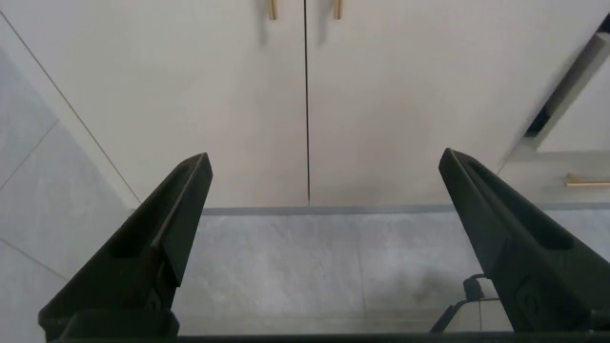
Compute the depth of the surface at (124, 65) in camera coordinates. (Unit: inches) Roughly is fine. 17 in
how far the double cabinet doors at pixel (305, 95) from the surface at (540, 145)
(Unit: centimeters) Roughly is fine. 45 cm
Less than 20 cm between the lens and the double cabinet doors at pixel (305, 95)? No
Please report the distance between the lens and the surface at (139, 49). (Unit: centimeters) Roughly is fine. 42 cm
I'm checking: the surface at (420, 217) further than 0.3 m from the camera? Yes
